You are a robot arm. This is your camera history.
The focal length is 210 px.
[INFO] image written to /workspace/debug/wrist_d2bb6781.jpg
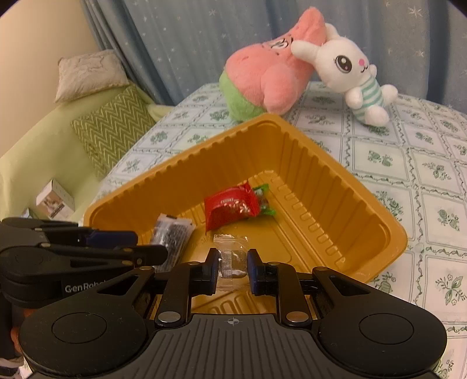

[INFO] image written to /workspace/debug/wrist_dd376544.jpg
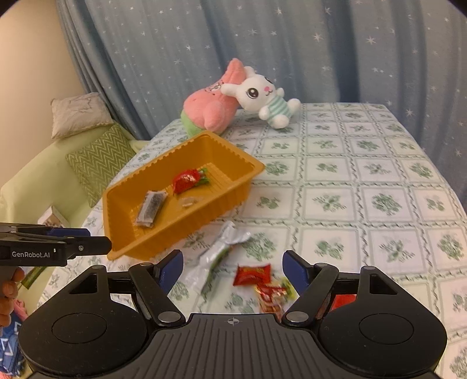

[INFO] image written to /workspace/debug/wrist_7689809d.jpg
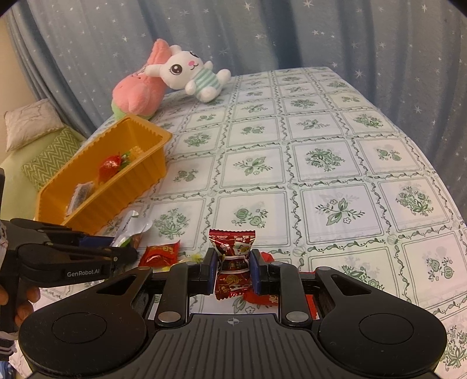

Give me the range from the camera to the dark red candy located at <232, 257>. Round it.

Its depth is about 5 in.

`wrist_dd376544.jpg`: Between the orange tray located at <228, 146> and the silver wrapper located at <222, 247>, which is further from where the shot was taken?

Farther: the orange tray

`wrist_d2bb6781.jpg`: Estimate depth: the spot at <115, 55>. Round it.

Estimated at 37 in.

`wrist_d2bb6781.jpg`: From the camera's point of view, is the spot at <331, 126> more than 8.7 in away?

yes

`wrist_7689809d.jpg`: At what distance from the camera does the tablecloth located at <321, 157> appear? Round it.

Around 11 in.

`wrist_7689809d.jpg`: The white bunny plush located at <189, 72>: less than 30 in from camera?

yes

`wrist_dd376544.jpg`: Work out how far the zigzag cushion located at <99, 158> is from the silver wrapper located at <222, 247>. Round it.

roughly 46 in

